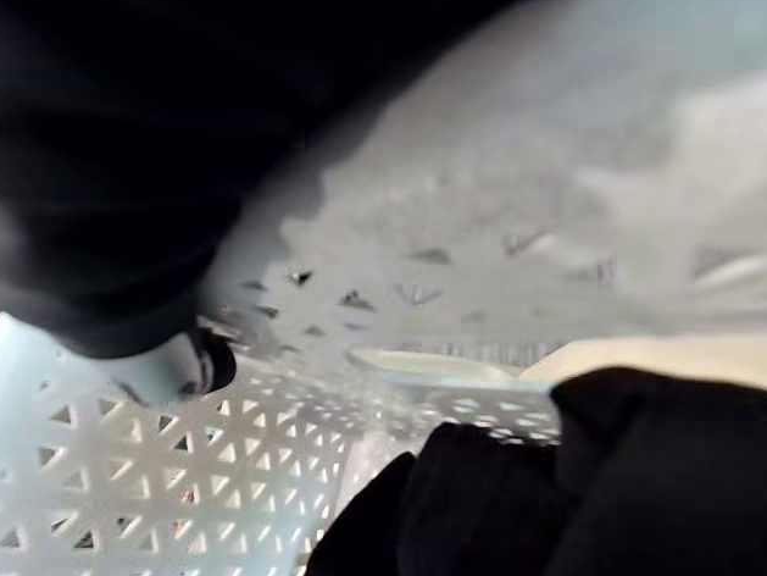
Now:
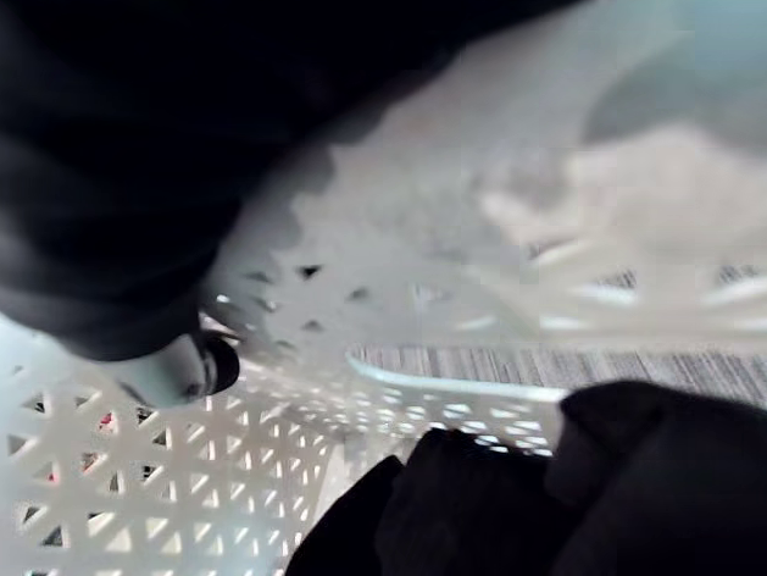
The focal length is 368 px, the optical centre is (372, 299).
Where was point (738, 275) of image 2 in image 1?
moved
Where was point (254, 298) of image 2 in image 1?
moved
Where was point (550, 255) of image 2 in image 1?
moved
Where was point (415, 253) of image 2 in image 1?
moved
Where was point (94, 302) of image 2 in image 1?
on the gripper
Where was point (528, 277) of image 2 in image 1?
moved
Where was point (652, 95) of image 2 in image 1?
out of view
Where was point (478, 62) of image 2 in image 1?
moved
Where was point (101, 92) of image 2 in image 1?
on the gripper
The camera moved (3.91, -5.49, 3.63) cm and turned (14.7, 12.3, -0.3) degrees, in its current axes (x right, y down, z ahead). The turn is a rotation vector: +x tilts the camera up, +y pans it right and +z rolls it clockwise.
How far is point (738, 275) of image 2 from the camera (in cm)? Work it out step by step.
In image 1: it moved, so can't triangulate
Depth by eye ≈ 4.7 cm
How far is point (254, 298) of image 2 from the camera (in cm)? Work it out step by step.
In image 1: it moved, so can't triangulate
Depth by eye ≈ 8.2 cm
